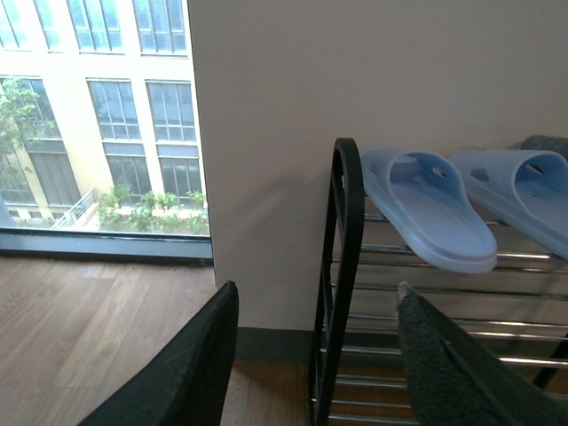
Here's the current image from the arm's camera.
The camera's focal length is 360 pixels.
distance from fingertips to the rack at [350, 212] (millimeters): 222
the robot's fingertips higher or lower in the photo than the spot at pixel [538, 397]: higher
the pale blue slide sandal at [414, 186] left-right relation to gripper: right
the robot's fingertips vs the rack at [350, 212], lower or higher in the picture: lower
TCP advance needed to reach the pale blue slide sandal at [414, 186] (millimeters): 295
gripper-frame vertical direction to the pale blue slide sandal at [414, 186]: down
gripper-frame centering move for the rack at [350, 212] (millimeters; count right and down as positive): (51, 85)
